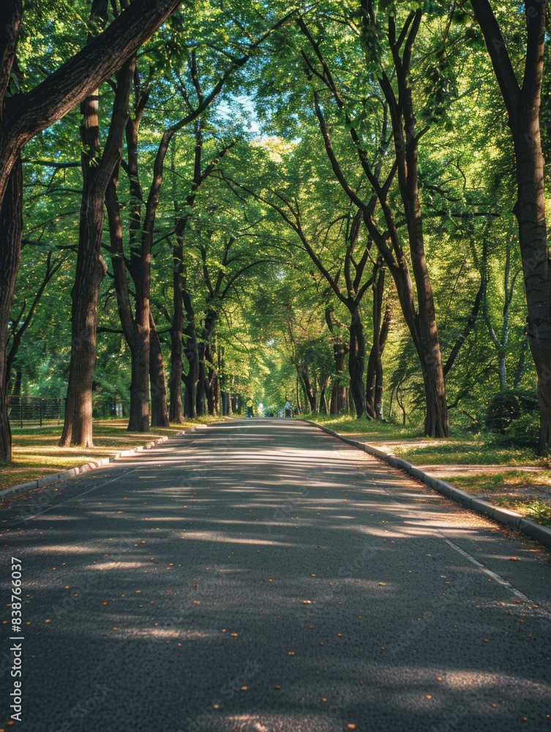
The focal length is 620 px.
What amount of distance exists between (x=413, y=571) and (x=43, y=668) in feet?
10.3

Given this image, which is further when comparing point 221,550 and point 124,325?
point 124,325

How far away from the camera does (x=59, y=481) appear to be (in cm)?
1112

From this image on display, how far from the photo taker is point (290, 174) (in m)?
29.0

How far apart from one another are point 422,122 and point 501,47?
328 centimetres

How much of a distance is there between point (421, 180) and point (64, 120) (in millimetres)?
11710

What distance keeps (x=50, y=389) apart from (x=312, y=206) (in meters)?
40.4

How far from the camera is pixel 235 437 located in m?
23.9

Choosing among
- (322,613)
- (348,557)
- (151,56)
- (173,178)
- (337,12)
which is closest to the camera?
(322,613)

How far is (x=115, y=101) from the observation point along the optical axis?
57.2 feet

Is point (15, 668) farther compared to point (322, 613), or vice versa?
point (322, 613)

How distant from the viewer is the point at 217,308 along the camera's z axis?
3709 cm

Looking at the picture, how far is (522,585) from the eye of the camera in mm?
5062

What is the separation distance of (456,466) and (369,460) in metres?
3.43

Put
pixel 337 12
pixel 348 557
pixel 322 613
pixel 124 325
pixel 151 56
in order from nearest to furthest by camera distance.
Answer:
pixel 322 613 → pixel 348 557 → pixel 151 56 → pixel 337 12 → pixel 124 325

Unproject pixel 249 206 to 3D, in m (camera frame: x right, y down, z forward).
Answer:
(-1.43, -8.64, 33.88)

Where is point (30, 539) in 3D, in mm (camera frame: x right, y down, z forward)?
(-2519, 1778, 6414)

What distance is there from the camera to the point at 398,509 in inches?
331

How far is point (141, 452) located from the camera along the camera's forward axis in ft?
57.0

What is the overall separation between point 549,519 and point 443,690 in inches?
167

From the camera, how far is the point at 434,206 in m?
20.5

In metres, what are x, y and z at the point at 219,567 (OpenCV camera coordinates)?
(-0.48, 1.73, 5.36)

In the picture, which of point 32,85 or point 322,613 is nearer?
point 322,613
